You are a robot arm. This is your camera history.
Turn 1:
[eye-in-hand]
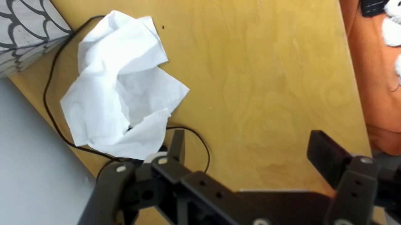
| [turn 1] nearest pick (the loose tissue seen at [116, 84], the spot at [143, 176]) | spot at [143, 176] |
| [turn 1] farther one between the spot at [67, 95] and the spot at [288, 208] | spot at [67, 95] |
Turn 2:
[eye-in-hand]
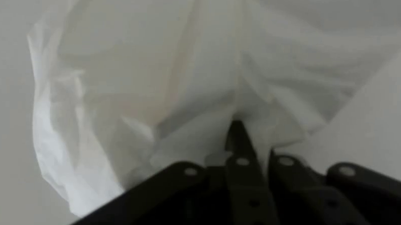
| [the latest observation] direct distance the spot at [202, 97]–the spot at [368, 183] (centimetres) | 7 |
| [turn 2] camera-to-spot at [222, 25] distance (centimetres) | 16 |
